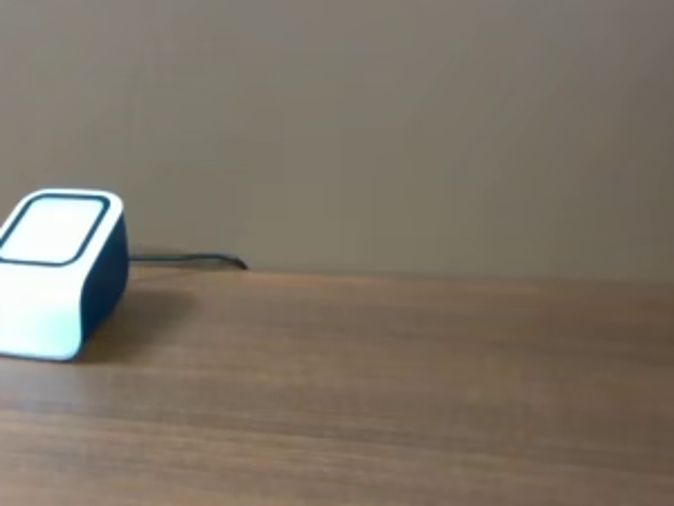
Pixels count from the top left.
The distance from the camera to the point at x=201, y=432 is 41.7 centimetres.
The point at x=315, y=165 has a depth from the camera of 60.0 centimetres.
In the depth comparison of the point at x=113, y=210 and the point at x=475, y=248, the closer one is the point at x=113, y=210.
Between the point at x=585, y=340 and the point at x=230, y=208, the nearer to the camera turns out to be the point at x=585, y=340.
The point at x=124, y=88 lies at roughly 58.3 centimetres from the camera.
